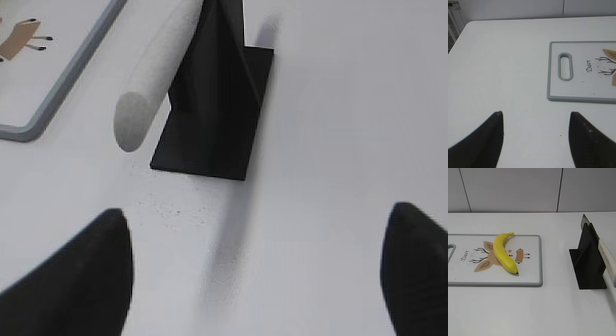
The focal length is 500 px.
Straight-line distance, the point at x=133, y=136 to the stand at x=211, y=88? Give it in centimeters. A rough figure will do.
13cm

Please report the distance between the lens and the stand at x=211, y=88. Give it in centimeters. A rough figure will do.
38cm

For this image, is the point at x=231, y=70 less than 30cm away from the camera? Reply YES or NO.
NO

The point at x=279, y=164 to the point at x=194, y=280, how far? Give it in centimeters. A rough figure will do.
12cm

